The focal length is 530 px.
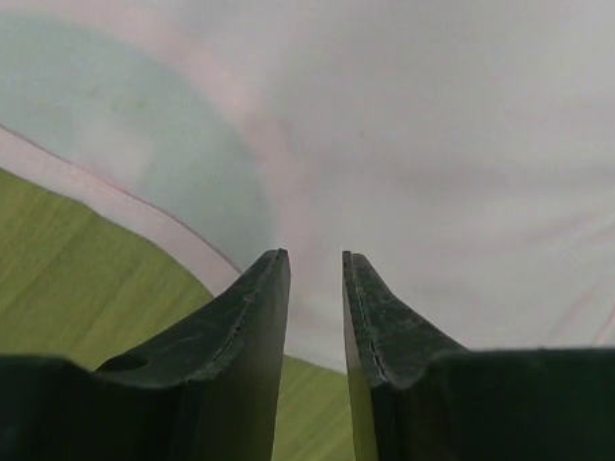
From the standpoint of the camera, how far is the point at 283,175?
0.201 meters

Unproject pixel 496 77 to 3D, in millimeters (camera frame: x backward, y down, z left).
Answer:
(-186, -55, -68)

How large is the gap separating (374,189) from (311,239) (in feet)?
0.103

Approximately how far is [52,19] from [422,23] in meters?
0.129

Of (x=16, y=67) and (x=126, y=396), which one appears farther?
(x=16, y=67)

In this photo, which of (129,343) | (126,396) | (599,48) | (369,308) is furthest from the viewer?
(599,48)

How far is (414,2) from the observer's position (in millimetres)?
178

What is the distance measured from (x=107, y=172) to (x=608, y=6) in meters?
0.192

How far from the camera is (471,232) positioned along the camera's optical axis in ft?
0.680

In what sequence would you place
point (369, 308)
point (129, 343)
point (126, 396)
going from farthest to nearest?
point (369, 308) > point (129, 343) > point (126, 396)

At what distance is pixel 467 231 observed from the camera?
20.7cm

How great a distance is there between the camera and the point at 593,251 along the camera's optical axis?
0.686ft

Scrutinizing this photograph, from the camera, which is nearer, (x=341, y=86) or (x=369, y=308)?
(x=369, y=308)

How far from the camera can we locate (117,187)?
20.4 centimetres

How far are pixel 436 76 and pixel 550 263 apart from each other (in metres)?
0.090

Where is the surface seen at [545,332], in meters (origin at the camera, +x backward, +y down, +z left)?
(-0.222, 0.043, -0.101)

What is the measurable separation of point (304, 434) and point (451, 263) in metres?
0.102

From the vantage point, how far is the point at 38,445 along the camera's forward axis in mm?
47

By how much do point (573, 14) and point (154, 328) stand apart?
17.4 centimetres

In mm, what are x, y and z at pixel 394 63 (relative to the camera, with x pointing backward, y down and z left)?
(-186, -60, -31)

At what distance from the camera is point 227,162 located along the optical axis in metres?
0.200

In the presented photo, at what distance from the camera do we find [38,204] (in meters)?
0.207

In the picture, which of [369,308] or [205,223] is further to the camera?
[205,223]
